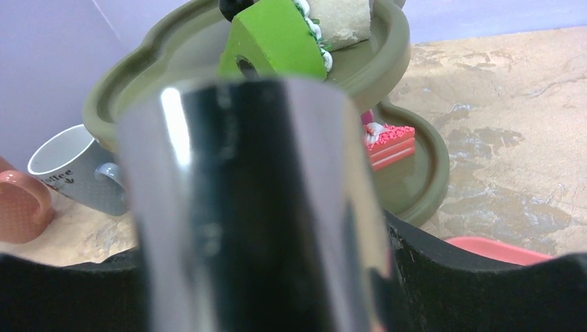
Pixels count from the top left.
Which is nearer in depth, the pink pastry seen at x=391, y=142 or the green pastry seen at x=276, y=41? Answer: Closer: the green pastry
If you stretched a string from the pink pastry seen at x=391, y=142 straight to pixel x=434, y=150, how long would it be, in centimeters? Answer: 4.3 cm or so.
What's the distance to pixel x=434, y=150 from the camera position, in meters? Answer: It's roughly 0.264 m from the lens.
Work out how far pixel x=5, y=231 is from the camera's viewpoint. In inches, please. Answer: 12.6 in from the camera.
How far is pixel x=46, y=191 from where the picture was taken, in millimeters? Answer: Pixel x=46, y=191 sits about 314 mm away.
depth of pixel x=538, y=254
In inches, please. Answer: That's 7.3 in.
